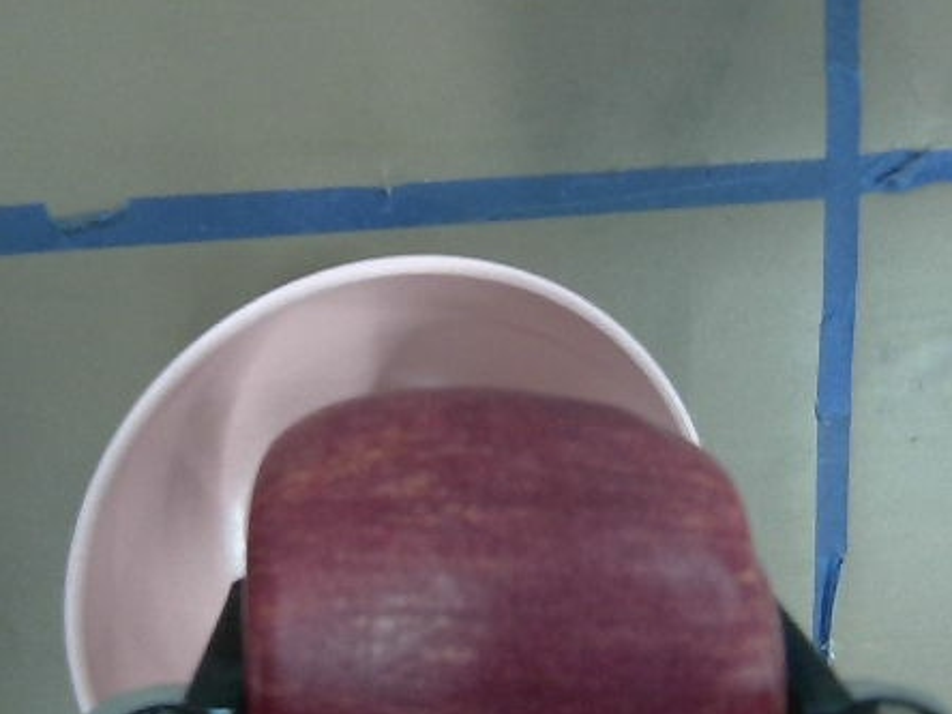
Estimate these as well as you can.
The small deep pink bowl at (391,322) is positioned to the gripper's left.
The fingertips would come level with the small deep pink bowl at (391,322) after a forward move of 7.0 centimeters.
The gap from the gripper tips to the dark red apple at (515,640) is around 4.8 centimeters.
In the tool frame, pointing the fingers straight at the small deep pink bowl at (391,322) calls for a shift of 2.0 centimeters left and 3.9 centimeters up.
